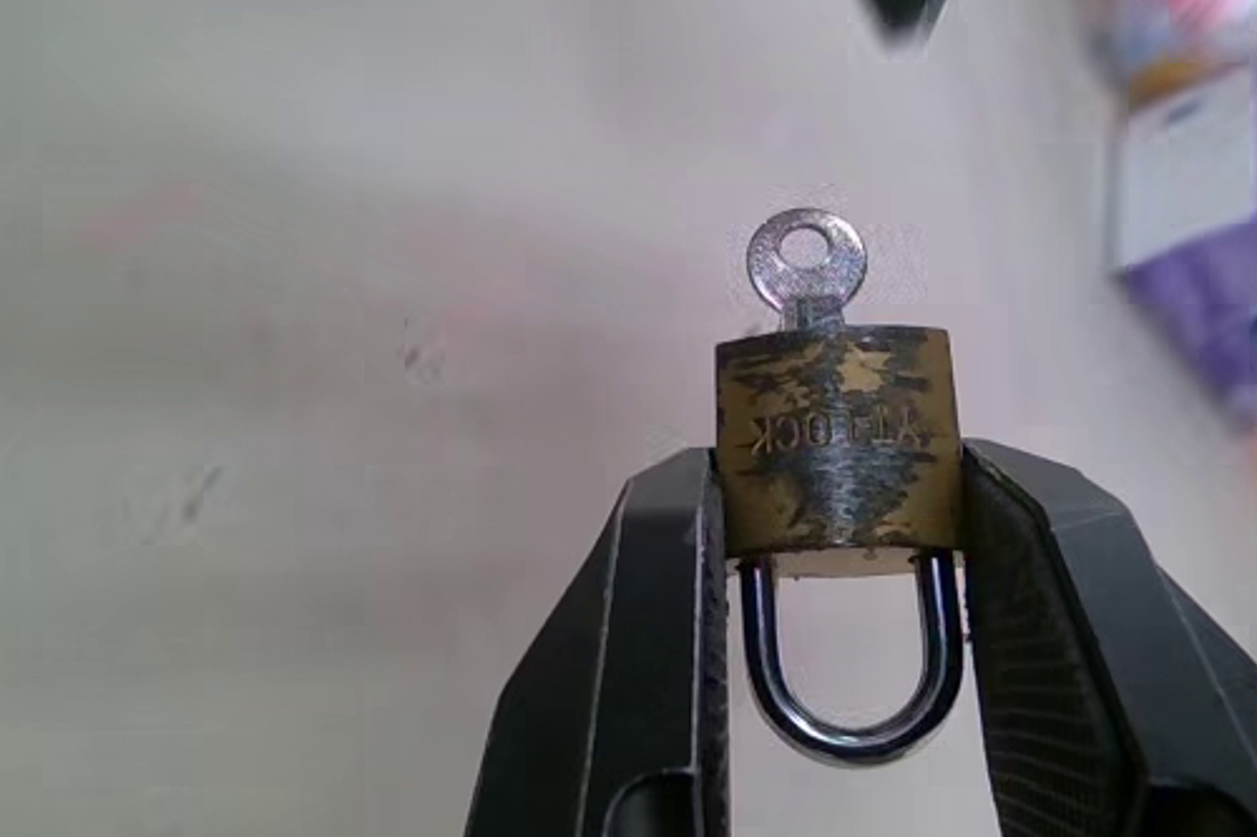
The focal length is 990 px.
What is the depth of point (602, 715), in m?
0.063
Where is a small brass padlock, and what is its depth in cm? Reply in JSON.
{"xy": [835, 471], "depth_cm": 9.2}
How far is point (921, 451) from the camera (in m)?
0.093
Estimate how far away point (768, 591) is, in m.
0.095
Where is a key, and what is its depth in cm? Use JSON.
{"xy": [800, 272], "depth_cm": 10.5}
